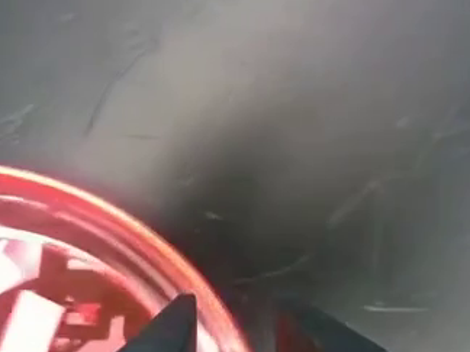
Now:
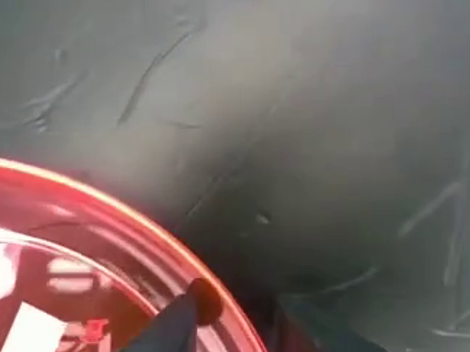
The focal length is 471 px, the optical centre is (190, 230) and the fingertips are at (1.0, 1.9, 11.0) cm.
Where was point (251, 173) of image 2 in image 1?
[202, 176]
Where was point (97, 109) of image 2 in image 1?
[64, 124]
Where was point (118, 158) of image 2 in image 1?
[85, 167]
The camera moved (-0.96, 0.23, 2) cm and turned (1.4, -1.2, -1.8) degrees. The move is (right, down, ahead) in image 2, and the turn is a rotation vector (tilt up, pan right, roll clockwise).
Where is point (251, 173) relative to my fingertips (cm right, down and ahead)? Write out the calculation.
Same point in image 1: (202, 176)
Lens distortion: small
Without the rotation = (202, 176) rotated by (-1.4, 1.2, 1.8) degrees = (213, 188)
Disparity in x = 213 - 251 = -38 px
Pixels from centre = 213 - 190 = 23 px
Depth = (focal length × move right - pixels from centre × move ahead) / disparity = (471 × (-0.96) - 23 × 2) / (-38) = (-452.16 - 46) / (-38) = -498.16 / (-38) = 13.1 cm
Right of the camera = (x - centre x) × depth / focal length = (251 - 190) × 13.1 / 471 = 1.7 cm
Down from the camera = (y - centre y) × depth / focal length = (173 - 230) × 13.1 / 471 = -1.6 cm
Offset = (right, down, depth) - fingertips = (1.7, -1.6, 13.1) - (1.0, 1.9, 11.0) = (0.7, -3.5, 2.1) cm
If I closed now, would that point be between the fingertips? no
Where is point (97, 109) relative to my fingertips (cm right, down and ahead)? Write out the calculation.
Same point in image 1: (64, 124)
Lens distortion: small
Without the rotation = (64, 124) rotated by (-1.4, 1.2, 1.8) degrees = (78, 133)
Disparity in y = 133 - 109 = 24 px
Pixels from centre = 133 - 230 = -97 px
Depth = (focal length × move down - pixels from centre × move ahead) / disparity = (471 × 0.23 - (-97) × 2) / 24 = (108.33 - (-194)) / 24 = 302.33 / 24 = 12.6 cm
Right of the camera = (x - centre x) × depth / focal length = (97 - 190) × 12.6 / 471 = -2.5 cm
Down from the camera = (y - centre y) × depth / focal length = (109 - 230) × 12.6 / 471 = -3.2 cm
Offset = (right, down, depth) - fingertips = (-2.5, -3.2, 12.6) - (1.0, 1.9, 11.0) = (-3.5, -5.1, 1.6) cm
If I closed now, would that point be between the fingertips? no
